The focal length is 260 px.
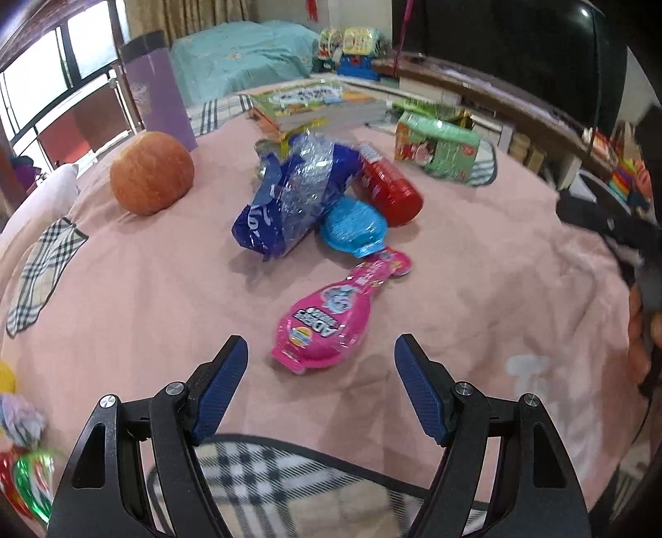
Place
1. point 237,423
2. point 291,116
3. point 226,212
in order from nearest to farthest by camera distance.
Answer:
point 237,423 → point 226,212 → point 291,116

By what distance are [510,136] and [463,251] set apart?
3.552 feet

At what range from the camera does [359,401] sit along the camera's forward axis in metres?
0.117

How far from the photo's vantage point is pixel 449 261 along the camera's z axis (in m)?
0.163

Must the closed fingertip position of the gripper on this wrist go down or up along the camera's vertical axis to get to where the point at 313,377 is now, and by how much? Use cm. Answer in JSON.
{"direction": "down", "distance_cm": 2.0}

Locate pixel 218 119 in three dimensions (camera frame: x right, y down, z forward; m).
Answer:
(-0.174, -0.267, 0.361)

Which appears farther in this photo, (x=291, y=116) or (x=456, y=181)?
(x=291, y=116)

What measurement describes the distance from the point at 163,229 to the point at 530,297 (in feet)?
1.012

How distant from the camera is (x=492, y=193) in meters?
0.209

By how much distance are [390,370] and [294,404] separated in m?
0.053

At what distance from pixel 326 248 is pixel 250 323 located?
0.072 metres

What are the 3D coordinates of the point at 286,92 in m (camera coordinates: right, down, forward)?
(-0.054, -0.298, 0.343)

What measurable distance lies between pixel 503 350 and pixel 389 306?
0.080m

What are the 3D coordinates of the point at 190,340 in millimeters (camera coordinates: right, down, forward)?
(-79, 41, 139)

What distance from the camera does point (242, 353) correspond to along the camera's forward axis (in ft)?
0.352

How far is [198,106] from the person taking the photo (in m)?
0.415

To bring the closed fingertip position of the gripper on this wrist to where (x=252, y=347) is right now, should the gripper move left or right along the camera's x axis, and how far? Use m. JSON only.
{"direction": "left", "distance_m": 0.037}

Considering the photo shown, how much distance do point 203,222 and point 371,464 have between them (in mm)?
212

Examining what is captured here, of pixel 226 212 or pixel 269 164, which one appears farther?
pixel 226 212

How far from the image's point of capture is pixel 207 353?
0.135 meters

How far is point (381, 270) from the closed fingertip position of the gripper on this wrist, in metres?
0.060

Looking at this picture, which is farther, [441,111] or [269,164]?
[441,111]

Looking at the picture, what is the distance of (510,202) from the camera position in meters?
0.201

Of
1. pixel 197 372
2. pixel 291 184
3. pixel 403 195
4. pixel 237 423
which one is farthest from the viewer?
pixel 403 195

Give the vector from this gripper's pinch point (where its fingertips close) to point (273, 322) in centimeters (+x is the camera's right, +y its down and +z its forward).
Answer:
(-2.6, -0.6, 1.5)

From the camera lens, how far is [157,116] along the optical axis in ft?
0.755

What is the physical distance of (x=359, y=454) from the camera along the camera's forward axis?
10.1cm
